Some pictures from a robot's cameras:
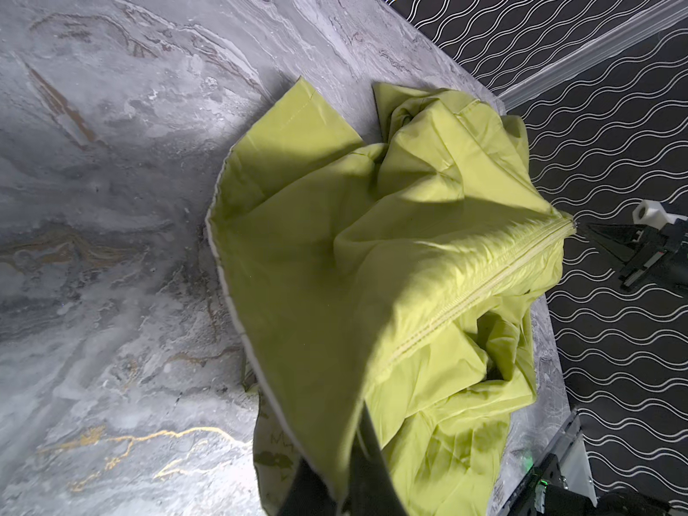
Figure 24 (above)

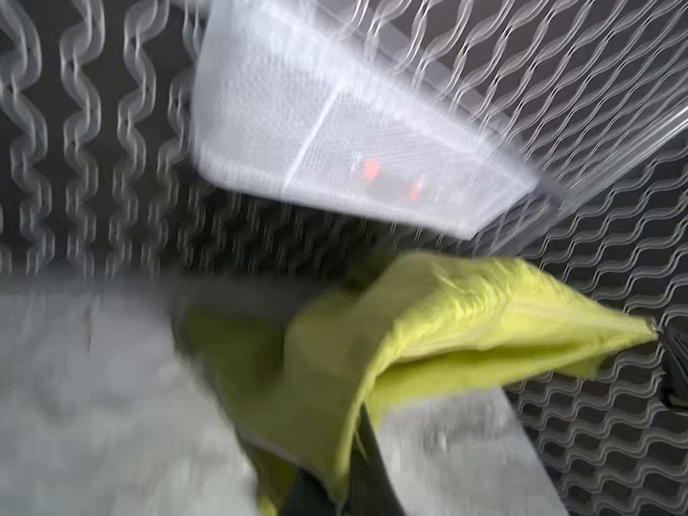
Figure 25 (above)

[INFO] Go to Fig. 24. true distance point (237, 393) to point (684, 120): 860 mm
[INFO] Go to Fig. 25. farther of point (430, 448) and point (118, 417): point (430, 448)
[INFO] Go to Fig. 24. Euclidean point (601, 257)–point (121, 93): 837 mm
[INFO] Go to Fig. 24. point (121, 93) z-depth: 193 mm
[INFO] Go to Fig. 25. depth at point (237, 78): 198 mm
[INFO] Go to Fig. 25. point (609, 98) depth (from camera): 499 mm
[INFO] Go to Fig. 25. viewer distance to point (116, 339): 380 mm
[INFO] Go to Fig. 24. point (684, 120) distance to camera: 531 mm
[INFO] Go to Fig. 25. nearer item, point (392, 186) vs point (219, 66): point (219, 66)
